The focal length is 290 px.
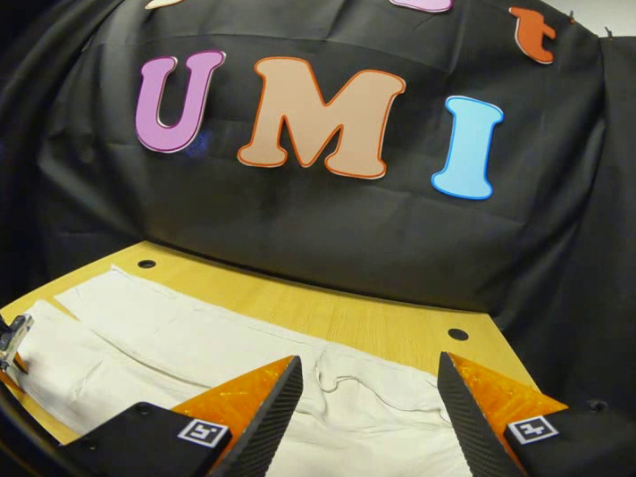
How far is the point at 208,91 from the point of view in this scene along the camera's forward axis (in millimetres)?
580

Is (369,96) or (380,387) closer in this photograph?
(380,387)

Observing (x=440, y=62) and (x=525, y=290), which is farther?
(x=525, y=290)

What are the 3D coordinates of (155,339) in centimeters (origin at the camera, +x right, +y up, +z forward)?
(-32.2, -21.5, 45.5)

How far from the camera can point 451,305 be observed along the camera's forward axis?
2.269ft

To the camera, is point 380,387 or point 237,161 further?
point 237,161

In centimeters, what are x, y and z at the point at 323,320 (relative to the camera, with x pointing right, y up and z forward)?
(0.9, -20.8, 61.9)

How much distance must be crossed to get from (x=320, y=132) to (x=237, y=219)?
31.5 cm

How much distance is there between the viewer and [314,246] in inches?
27.41

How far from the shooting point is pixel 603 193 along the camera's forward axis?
19.39 inches

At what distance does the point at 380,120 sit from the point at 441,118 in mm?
149

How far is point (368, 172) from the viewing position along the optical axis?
62.5cm

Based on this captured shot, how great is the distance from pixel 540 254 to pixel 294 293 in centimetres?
68.8

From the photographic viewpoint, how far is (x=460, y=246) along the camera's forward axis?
633mm

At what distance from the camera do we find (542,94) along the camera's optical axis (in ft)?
1.666

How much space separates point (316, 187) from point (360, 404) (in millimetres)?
515

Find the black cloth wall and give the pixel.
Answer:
(601, 266)

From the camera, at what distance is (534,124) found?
535 millimetres
